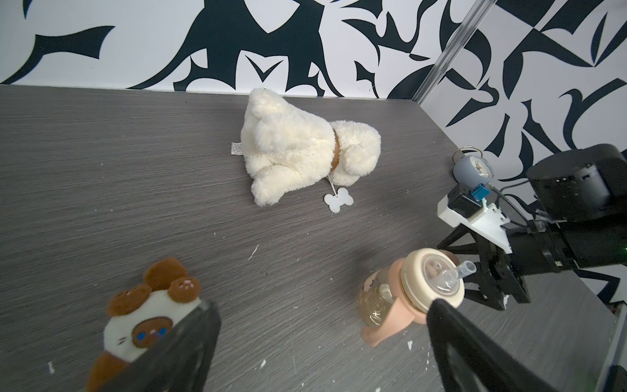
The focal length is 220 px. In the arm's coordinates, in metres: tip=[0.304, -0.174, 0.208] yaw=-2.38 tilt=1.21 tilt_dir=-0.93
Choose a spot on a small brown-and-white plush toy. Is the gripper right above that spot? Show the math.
Small brown-and-white plush toy: pixel (147, 309)
Spot straight below the gripper: (261, 360)
Gap right in the picture: about -0.112 m
Gap up in the picture: about 0.028 m
Picture right, in the arm's axes = (cos(yaw), sin(yaw)) = (cos(-2.38), sin(-2.38)) = (-0.724, -0.690)
Picture up, in the arm's axes = (-sin(yaw), cos(yaw)) = (0.690, -0.724)
Move = gap right * picture right + gap up * picture up = -0.112 * (-0.724, -0.690) + 0.028 * (0.690, -0.724) = (0.100, 0.057) m
Target = tip + move = (0.304, -0.174) + (0.100, 0.057) = (0.404, -0.117) m
Length of the move = sqrt(0.100^2 + 0.057^2) = 0.115 m
Lined up (within 0.02 m)? 0.115 >= 0.02, so no
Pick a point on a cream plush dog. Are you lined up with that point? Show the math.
Cream plush dog: pixel (297, 149)
Spot straight below the gripper: (261, 360)
Gap right in the picture: about 0.000 m
Gap up in the picture: about 0.222 m
Picture right, in the arm's axes = (cos(yaw), sin(yaw)) = (cos(-2.38), sin(-2.38)) = (-0.724, -0.690)
Picture up, in the arm's axes = (-sin(yaw), cos(yaw)) = (0.690, -0.724)
Move = gap right * picture right + gap up * picture up = 0.000 * (-0.724, -0.690) + 0.222 * (0.690, -0.724) = (0.153, -0.161) m
Target = tip + move = (0.304, -0.174) + (0.153, -0.161) = (0.457, -0.335) m
Length of the move = sqrt(0.153^2 + (-0.161)^2) = 0.222 m
Lined up (within 0.02 m)? 0.222 >= 0.02, so no
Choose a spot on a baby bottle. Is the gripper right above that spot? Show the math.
Baby bottle: pixel (421, 278)
Spot straight below the gripper: (261, 360)
Gap right in the picture: about 0.126 m
Gap up in the picture: about 0.053 m
Picture right, in the arm's axes = (cos(yaw), sin(yaw)) = (cos(-2.38), sin(-2.38)) = (-0.724, -0.690)
Picture up, in the arm's axes = (-sin(yaw), cos(yaw)) = (0.690, -0.724)
Move = gap right * picture right + gap up * picture up = 0.126 * (-0.724, -0.690) + 0.053 * (0.690, -0.724) = (-0.055, -0.125) m
Target = tip + move = (0.304, -0.174) + (-0.055, -0.125) = (0.249, -0.299) m
Length of the move = sqrt((-0.055)^2 + (-0.125)^2) = 0.137 m
Lined up (within 0.02 m)? 0.137 >= 0.02, so no
